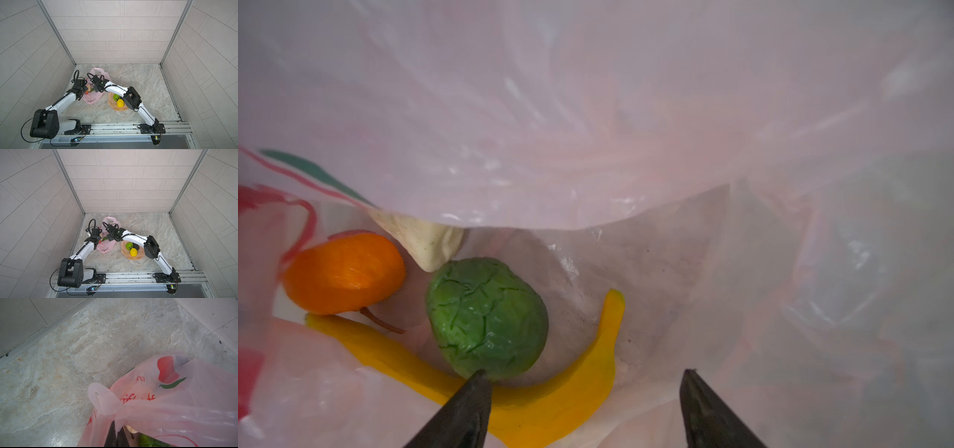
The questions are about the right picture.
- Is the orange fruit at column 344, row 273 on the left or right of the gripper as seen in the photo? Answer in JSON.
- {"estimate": "left"}
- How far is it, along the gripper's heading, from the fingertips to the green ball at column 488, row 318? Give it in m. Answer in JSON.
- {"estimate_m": 0.038}
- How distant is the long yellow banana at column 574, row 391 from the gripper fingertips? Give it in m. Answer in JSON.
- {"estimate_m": 0.064}
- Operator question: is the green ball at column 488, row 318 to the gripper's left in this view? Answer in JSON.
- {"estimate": true}
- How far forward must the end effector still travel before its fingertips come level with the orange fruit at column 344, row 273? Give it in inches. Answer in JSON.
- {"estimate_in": 2.6}
